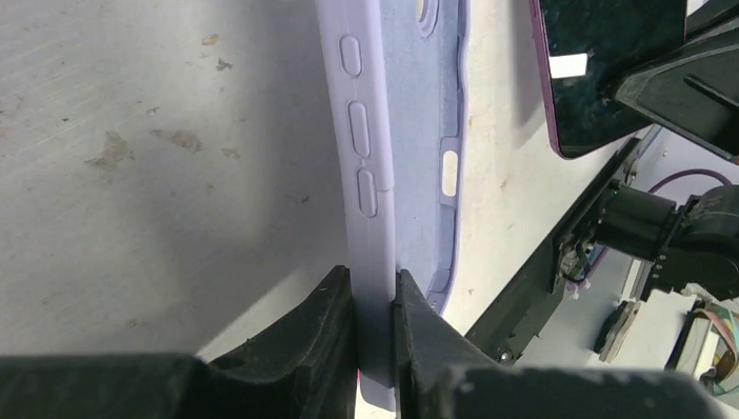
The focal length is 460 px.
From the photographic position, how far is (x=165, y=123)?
4.33 inches

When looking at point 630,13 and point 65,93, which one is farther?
point 630,13

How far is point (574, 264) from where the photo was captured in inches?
16.93

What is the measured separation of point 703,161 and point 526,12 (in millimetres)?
535

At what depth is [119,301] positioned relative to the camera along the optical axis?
116mm

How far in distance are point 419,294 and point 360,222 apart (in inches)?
0.99

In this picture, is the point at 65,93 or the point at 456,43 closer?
the point at 65,93

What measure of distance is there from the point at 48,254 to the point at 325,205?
8.1 centimetres

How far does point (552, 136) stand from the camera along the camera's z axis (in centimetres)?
23.9

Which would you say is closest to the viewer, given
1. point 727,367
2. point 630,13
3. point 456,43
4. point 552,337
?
point 456,43

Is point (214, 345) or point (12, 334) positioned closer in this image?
point (12, 334)

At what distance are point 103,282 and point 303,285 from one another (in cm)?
6.8

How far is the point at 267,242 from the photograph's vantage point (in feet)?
0.478

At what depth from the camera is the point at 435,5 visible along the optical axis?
0.157 m

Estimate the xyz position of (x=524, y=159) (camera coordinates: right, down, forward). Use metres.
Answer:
(0.096, -0.031, 0.277)

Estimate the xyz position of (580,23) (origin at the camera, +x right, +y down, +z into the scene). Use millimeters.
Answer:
(96, -85, 205)

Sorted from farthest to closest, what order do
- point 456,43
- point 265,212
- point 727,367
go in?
point 727,367
point 456,43
point 265,212

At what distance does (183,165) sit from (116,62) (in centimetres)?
2.8

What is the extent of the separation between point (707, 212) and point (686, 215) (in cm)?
2.1

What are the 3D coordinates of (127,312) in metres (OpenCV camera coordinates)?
(-0.062, 0.027, 0.119)

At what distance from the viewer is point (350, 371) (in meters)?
0.120

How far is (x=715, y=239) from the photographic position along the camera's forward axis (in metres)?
0.343

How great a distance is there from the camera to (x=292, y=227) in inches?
5.95
